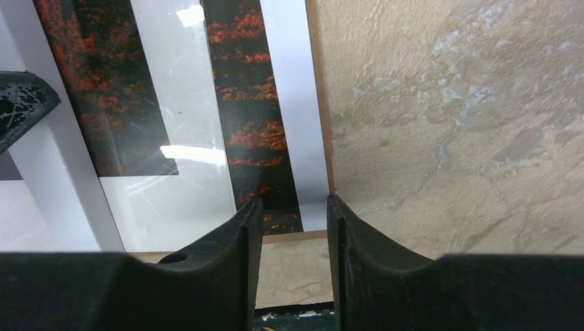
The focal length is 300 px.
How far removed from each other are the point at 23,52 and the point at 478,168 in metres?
0.196

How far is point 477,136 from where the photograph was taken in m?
0.136

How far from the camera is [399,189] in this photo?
15.1cm

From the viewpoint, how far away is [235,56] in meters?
0.116

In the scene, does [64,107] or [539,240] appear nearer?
[64,107]

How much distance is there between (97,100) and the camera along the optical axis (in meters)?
0.123

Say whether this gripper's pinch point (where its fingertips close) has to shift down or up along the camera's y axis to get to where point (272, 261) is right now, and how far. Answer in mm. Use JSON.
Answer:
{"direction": "down", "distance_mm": 38}

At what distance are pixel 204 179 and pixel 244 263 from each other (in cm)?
6.2

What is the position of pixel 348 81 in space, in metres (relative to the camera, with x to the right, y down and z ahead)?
(0.021, -0.037, 0.123)

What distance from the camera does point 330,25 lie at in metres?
0.112

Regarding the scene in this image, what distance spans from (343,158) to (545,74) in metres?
0.090

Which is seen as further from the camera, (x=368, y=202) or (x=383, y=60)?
(x=368, y=202)

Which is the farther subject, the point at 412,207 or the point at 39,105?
the point at 412,207

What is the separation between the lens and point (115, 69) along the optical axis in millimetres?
118

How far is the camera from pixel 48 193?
0.134 m

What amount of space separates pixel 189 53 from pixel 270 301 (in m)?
0.155

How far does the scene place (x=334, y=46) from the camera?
116 mm

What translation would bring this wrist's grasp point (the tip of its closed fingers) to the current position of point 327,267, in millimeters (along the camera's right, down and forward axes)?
(19, 42, 29)

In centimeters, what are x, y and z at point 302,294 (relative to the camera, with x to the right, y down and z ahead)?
(0.3, 7.9, 19.1)

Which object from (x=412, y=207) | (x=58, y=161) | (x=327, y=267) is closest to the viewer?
(x=58, y=161)

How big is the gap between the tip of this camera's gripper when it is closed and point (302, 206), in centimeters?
0.7

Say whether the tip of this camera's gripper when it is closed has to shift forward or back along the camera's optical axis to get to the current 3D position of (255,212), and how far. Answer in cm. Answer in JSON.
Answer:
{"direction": "back", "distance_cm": 3.1}

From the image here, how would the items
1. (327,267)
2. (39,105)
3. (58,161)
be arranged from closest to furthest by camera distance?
(39,105) → (58,161) → (327,267)

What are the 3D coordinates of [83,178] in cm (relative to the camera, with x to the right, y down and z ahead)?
(-9.8, 0.3, 13.6)

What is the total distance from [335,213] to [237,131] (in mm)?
55

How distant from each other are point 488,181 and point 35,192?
0.215 m

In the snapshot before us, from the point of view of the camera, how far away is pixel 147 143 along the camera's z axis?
0.134 metres
